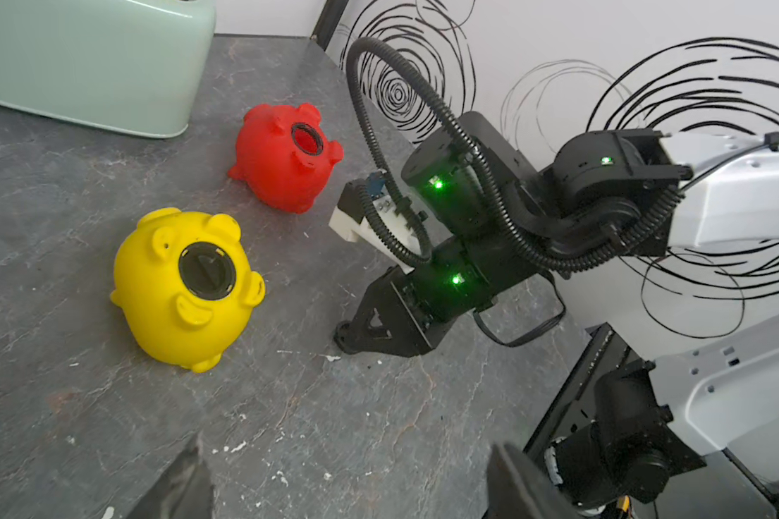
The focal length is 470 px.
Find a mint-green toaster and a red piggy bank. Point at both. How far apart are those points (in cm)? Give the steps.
Mint-green toaster: at (71, 44), depth ≈ 44.4 cm
Red piggy bank: at (287, 156), depth ≈ 51.4 cm
Offset in the image plane ≈ 21.5 cm
Depth offset = 51.4 − 44.4 = 7.0 cm
Total distance = √(offset in the image plane² + depth offset²) = √(21.5² + 7.0²) = 22.6 cm
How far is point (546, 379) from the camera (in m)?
0.599
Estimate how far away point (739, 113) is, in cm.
59.3
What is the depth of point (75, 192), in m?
0.464
